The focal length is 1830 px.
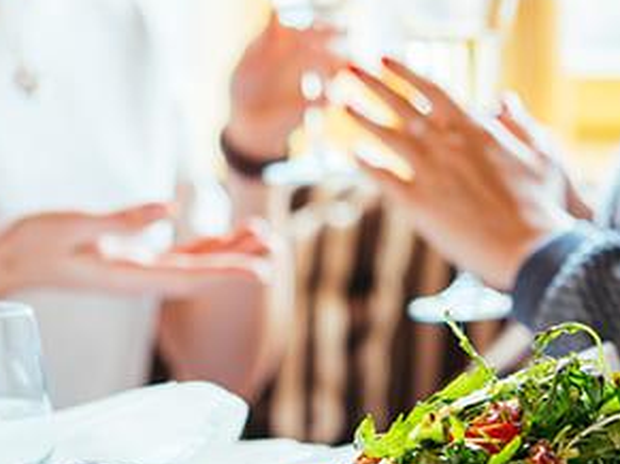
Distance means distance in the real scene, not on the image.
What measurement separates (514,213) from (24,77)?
0.81 meters

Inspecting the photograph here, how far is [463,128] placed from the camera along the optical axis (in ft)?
5.26

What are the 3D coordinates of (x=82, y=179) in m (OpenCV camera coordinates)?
(-0.27, -0.06, 2.16)

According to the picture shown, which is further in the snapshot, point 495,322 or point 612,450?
point 495,322

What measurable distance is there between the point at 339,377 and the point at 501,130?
1146 millimetres

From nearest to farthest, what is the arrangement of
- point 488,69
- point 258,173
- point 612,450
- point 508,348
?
1. point 612,450
2. point 488,69
3. point 258,173
4. point 508,348

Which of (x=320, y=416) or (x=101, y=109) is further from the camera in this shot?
(x=320, y=416)

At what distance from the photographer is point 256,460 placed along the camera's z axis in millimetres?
1230

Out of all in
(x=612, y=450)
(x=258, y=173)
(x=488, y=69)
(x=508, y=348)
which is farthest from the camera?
(x=508, y=348)

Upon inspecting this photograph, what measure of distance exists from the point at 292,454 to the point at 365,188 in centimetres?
163

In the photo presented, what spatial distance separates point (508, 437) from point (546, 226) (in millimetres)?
613

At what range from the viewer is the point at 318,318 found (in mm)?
2764

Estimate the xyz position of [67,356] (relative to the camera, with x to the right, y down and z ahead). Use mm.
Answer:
(-285, 146, 2142)

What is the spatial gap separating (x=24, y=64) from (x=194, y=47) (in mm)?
1350

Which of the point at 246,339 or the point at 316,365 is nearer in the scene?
the point at 246,339

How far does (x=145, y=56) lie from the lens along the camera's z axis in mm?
2322

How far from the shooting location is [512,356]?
251 cm

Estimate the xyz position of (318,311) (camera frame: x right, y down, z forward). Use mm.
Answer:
(13, 120, 2766)

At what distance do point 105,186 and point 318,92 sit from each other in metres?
0.39

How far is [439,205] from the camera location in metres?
1.56

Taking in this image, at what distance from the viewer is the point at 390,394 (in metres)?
2.72

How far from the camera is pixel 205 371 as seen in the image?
7.29 feet

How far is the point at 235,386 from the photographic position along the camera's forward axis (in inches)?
86.5
